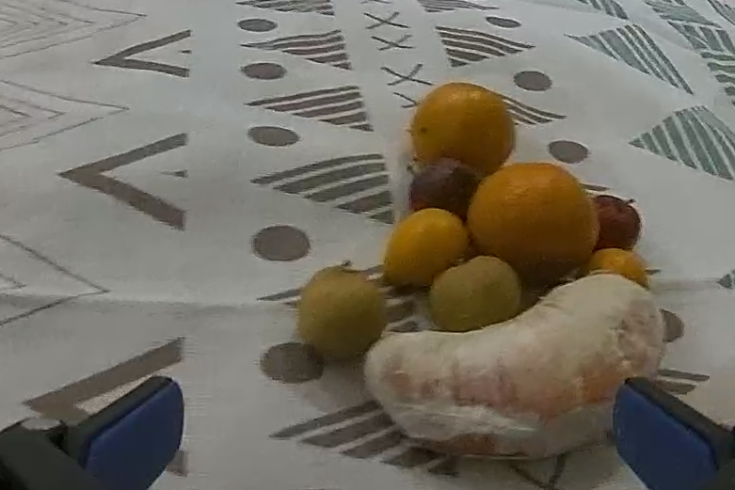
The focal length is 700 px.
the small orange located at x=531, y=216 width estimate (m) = 0.04
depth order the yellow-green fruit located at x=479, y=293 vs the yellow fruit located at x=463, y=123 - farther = yellow fruit
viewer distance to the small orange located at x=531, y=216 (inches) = 8
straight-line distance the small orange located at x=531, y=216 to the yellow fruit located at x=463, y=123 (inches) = 2
